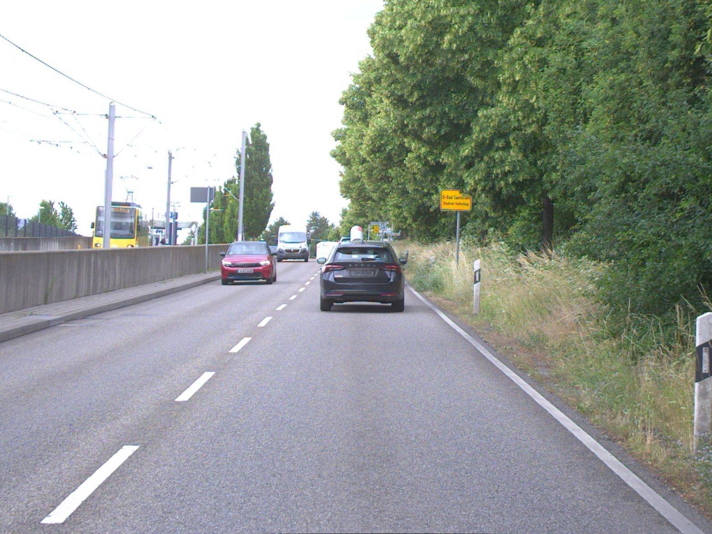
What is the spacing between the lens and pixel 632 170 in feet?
53.5

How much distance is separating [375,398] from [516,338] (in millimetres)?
9358

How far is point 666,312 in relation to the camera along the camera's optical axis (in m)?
17.6

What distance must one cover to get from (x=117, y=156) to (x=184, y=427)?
5490 centimetres

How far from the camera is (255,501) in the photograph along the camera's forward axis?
897cm

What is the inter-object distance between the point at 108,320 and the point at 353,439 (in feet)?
54.9

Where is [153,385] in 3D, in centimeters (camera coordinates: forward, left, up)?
(1582, 209, -121)

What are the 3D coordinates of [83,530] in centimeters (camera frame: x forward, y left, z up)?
(809, 144, -138)

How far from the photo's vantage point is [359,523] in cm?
827

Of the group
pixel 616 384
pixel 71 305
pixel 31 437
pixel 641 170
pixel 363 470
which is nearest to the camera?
pixel 363 470

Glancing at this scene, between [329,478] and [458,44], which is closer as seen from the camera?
[329,478]

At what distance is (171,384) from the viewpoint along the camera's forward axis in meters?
16.0

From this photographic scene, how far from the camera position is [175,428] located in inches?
486

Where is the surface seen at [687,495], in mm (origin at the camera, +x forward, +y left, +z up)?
(9408, -2051, -1405)

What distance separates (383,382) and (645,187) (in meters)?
4.20

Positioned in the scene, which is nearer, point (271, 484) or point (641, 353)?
point (271, 484)

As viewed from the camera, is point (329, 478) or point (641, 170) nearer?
point (329, 478)

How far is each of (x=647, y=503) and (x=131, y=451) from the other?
3814 mm

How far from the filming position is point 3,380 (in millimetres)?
16410

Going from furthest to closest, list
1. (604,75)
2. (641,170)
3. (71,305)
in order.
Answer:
(71,305), (604,75), (641,170)

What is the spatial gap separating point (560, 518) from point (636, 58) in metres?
11.0

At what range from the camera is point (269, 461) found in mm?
10530

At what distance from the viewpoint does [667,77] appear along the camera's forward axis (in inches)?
697
